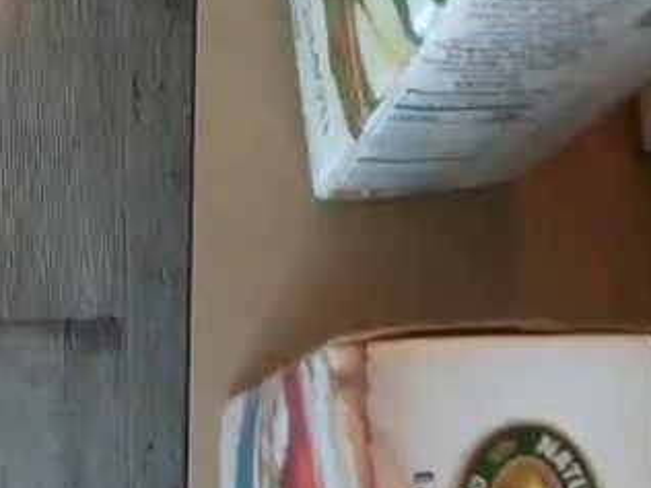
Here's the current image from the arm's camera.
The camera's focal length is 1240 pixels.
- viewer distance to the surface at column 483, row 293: 382 mm
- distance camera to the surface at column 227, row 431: 326 mm
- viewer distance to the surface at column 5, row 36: 465 mm
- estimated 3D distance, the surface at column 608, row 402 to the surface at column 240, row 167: 220 mm
